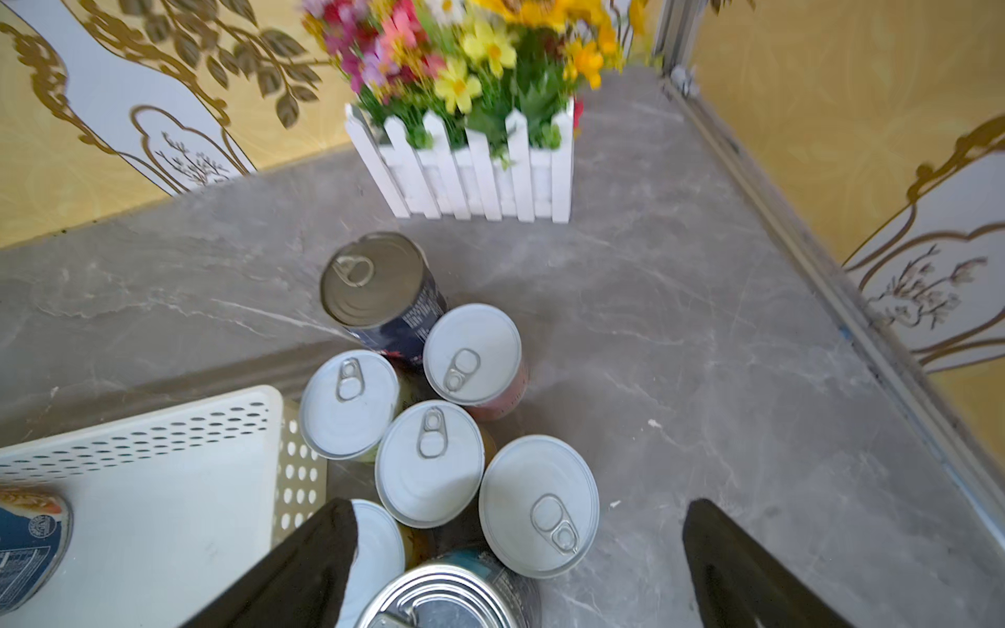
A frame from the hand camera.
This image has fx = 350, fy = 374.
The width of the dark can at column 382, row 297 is 8.6cm.
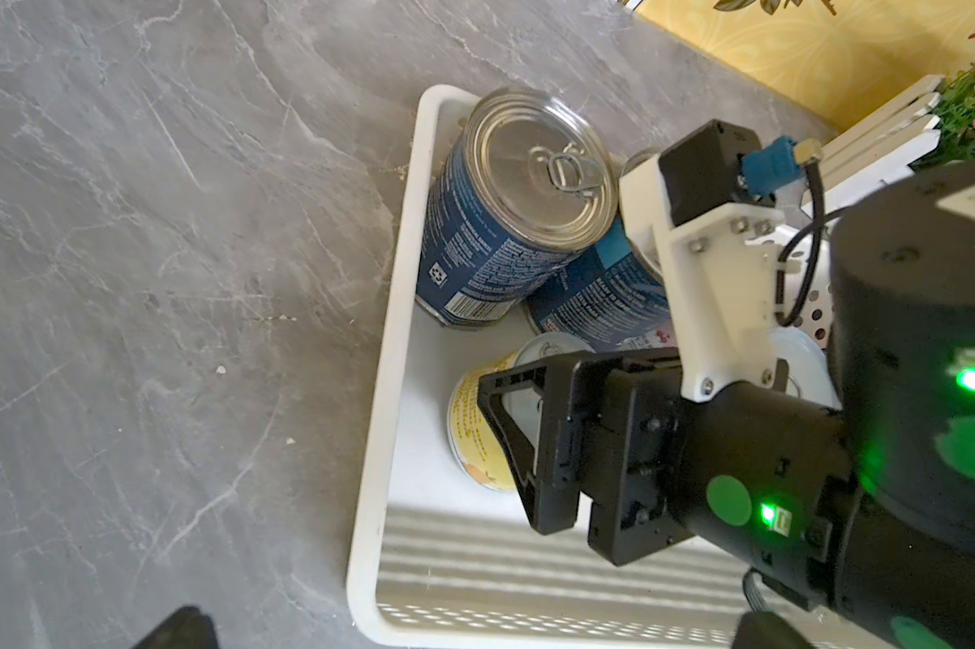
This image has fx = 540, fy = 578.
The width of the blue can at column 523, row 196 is 7.8cm.
